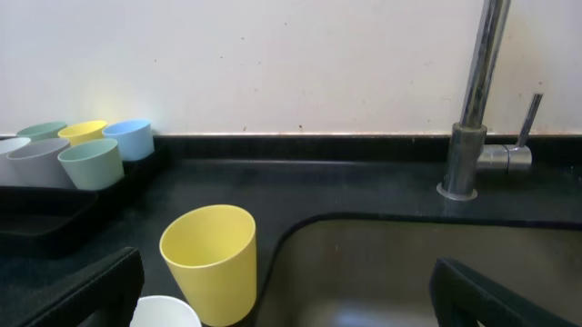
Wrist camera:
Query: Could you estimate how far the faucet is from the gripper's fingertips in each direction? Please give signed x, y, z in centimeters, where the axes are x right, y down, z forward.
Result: (22.0, -4.1, 25.9)
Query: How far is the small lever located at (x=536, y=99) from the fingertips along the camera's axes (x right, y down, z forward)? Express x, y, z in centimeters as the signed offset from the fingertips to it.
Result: (26.9, -10.3, 22.1)
